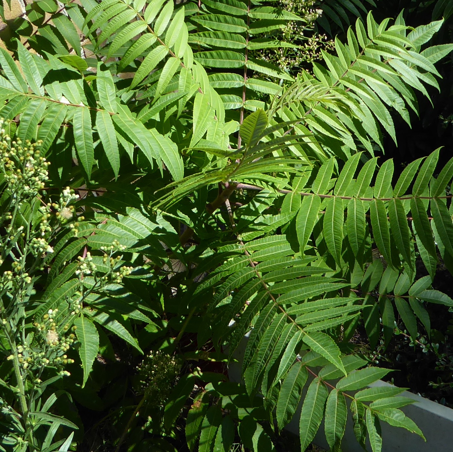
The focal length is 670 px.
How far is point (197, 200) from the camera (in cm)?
90.4
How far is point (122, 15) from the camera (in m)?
0.889
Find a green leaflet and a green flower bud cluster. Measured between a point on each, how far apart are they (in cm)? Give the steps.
Green leaflet: at (264, 351), depth ≈ 78.1 cm
Green flower bud cluster: at (157, 376), depth ≈ 95.6 cm
Gap in the image plane ≈ 15.8 cm
Depth gap = 95.6 - 78.1 = 17.5 cm
Distance = √(gap in the image plane² + depth gap²) = √(15.8² + 17.5²) = 23.6 cm
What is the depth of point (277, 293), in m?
0.818
